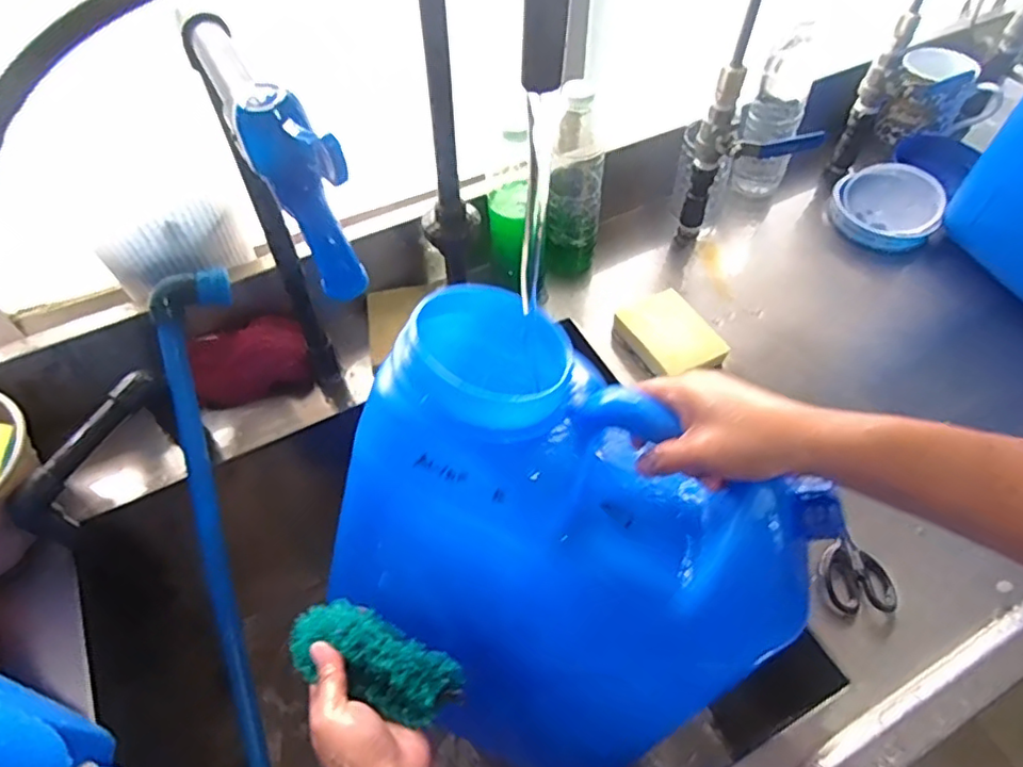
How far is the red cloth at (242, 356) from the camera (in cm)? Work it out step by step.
Edges: (193, 377), (306, 345)
Actual span ≈ 11.7 cm
Span in pixels = √((306 - 193)² + (377 - 345)²) = 117 px
Focal length ≈ 640 px
Distance from the camera = focal length · actual span / span in pixels = 640 · 11.7 / 117 = 64.0 cm
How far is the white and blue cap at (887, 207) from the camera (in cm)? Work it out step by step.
Edges: (828, 206), (946, 206)
Actual span ≈ 14.2 cm
Span in pixels = 946 - 828 = 118 px
Distance from the camera = focal length · actual span / span in pixels = 640 · 14.2 / 118 = 77.0 cm
